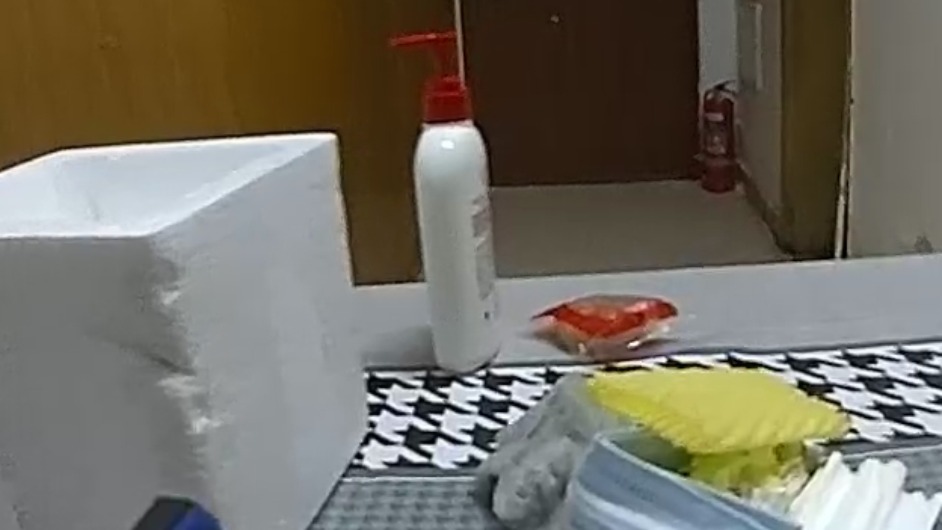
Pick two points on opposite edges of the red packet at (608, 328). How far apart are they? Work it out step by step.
Physical size: about 8.8 cm
Endpoints: (533, 328), (669, 328)
Size in pixels = 669 - 533 = 136 px
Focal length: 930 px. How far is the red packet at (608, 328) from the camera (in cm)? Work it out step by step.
Distance = focal length * physical size / size in pixels = 930 * 8.8 / 136 = 60.2 cm
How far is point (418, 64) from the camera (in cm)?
318.4
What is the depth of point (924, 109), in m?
1.715
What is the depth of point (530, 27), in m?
3.962
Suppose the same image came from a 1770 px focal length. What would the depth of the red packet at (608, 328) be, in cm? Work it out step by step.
Distance = focal length * physical size / size in pixels = 1770 * 8.8 / 136 = 114.5 cm
